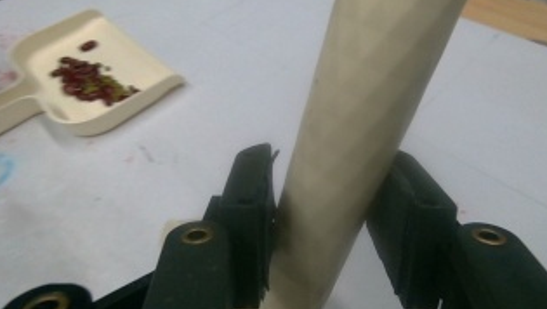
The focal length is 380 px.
Not the pixel distance, the real one: how far is the surface at (459, 85) from the surface at (355, 297)? 189 millimeters
Relative to the camera, is the surface at (355, 297) nearer than the surface at (459, 85)? Yes or no? yes
Give the depth of the surface at (127, 141) relative to the camera. 301 millimeters
what is distance between the surface at (112, 125) and the surface at (464, 214) 265 millimeters
how far away is the surface at (521, 261) from the camera in this shot 59 millimeters
Looking at this photo, is the surface at (112, 125) or the surface at (488, 172) farther from where the picture was taken? the surface at (112, 125)
what depth is the surface at (464, 214) at 219 millimeters
What's the spatial distance between the surface at (488, 172) and the surface at (127, 141)? 261 millimeters
